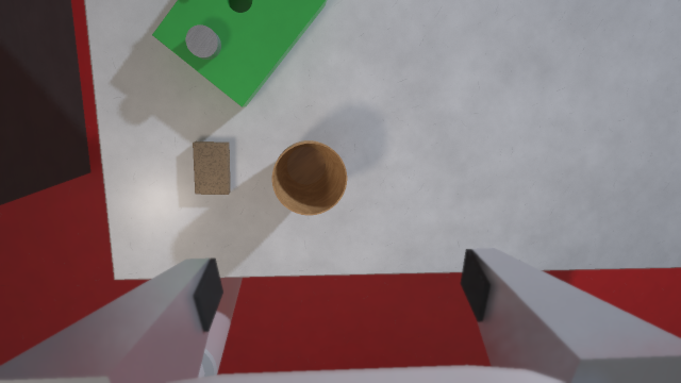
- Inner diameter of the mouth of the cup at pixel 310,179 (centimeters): 6.8
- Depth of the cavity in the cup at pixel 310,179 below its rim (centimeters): 7.7
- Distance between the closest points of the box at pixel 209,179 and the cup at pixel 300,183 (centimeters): 5.7
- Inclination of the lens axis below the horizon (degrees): 74
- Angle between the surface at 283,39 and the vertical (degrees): 89
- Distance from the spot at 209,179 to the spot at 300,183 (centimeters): 10.0
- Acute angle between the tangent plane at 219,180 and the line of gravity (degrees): 90
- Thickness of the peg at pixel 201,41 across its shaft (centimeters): 2.8
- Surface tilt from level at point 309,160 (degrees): 0
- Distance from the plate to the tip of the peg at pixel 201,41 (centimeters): 1.8
